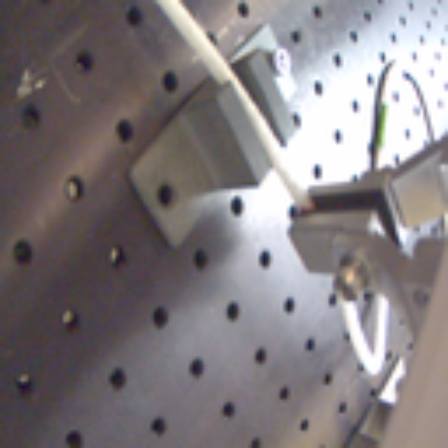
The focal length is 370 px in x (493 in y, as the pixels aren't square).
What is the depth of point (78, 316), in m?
0.12
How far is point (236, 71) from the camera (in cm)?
13.6
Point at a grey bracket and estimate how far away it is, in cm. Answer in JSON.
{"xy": [211, 145], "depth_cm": 13.7}
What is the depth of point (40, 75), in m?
0.11
